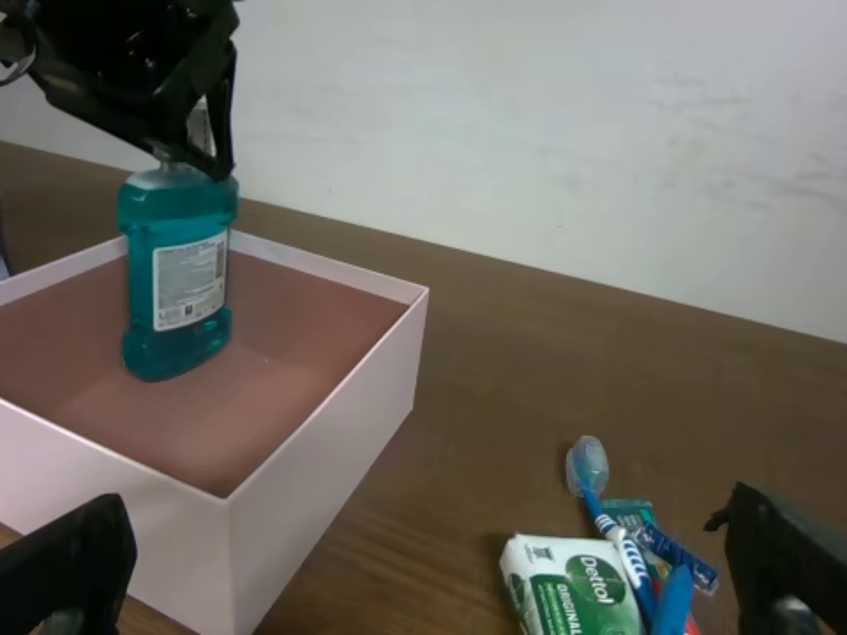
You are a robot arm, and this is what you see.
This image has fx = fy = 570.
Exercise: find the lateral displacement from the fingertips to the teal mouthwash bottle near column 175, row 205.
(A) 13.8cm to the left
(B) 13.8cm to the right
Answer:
(A) 13.8cm to the left
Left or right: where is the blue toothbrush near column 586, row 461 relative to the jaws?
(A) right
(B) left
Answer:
(A) right
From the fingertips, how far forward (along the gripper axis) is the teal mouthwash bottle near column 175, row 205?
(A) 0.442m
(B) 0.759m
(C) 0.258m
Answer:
(C) 0.258m
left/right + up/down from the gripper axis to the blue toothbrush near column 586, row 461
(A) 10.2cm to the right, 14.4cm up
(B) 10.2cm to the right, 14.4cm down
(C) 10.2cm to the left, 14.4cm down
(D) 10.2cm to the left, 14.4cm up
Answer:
(B) 10.2cm to the right, 14.4cm down
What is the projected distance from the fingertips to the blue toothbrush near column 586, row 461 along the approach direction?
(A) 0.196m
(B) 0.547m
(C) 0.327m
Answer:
(A) 0.196m
